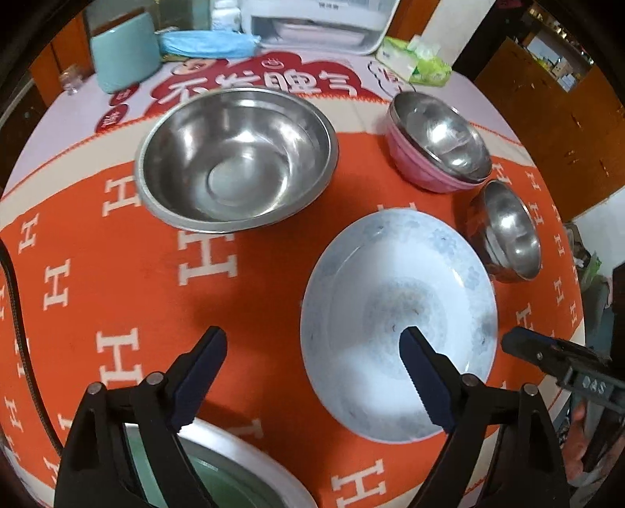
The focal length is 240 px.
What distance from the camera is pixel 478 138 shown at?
0.627 feet

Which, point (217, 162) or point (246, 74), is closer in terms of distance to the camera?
point (217, 162)

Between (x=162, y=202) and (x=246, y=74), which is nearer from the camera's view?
(x=162, y=202)

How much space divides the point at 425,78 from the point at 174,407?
54.0cm

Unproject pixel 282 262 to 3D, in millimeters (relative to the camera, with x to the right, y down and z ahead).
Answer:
(-22, -2, 182)

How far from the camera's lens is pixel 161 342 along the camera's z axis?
146 millimetres

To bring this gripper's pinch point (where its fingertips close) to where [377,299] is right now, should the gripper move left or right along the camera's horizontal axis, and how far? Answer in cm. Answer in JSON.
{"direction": "right", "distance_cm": 5.1}

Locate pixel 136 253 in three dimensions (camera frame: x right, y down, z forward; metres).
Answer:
(-0.144, -0.009, 0.160)

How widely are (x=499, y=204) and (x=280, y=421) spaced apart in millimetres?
289

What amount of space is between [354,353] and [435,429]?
0.303ft

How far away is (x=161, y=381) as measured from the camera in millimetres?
67

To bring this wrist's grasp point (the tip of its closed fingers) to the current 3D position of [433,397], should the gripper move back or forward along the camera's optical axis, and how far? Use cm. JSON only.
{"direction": "back", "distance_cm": 5.8}

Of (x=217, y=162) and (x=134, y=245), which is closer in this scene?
(x=134, y=245)

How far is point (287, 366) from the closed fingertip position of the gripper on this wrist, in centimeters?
5.1

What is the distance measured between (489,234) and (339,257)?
0.459ft

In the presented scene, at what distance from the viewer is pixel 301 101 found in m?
0.173

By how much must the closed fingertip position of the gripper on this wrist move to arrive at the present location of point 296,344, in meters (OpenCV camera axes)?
(-0.010, 0.022, 0.036)

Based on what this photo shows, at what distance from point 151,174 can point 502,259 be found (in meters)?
0.295

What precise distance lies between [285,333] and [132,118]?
31.9 cm

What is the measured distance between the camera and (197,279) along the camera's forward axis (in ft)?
0.543

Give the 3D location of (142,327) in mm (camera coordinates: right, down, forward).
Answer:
(-128, 47, 146)

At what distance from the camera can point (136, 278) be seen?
155mm

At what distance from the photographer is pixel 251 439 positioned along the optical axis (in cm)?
13.8

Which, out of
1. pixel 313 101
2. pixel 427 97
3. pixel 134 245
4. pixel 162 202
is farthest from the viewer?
pixel 313 101

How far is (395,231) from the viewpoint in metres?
0.187

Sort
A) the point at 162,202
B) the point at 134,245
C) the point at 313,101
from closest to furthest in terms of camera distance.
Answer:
the point at 162,202
the point at 134,245
the point at 313,101

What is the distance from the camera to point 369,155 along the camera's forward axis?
0.234 metres
